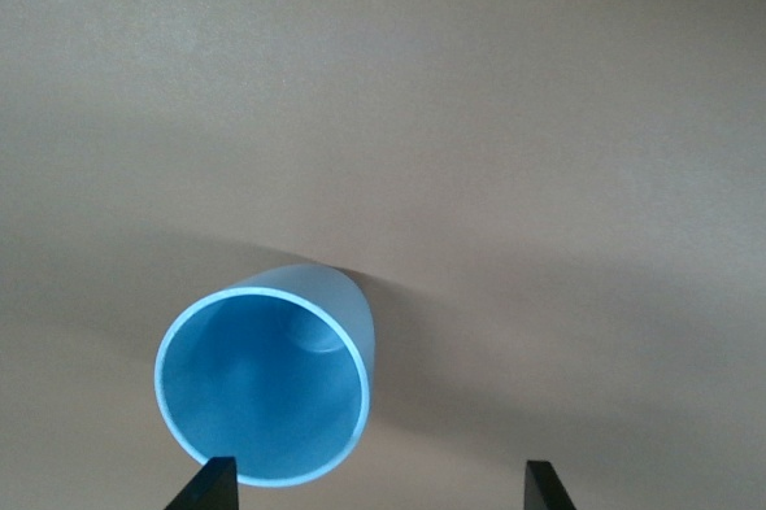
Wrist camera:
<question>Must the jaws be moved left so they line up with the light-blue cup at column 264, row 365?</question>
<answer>yes</answer>
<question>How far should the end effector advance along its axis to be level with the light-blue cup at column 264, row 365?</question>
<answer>About 94 mm, forward only.</answer>
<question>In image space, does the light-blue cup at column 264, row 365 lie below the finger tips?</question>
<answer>No.</answer>
